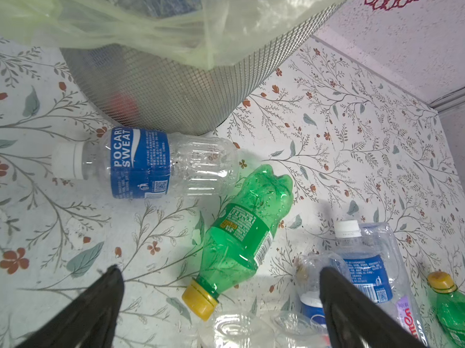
Q: Suppose I rotate this shot 90° counterclockwise to make it portrait. Will the blue-labelled bottle at (149, 164) sit higher or lower in the frame than the green bottle at (238, 239)?
A) lower B) higher
A: A
Q: If you edit the photo so the blue-labelled bottle at (149, 164) and the green bottle at (238, 239) trade places, would the blue-labelled bottle at (149, 164) then be on the left or right of the green bottle at (238, 239)?
A) left B) right
A: B
Q: Going from the bottom of the image toward the top, which do you get to later: the blue-labelled bottle at (149, 164) or the green bottle at (238, 239)?
A) the blue-labelled bottle B) the green bottle
A: A
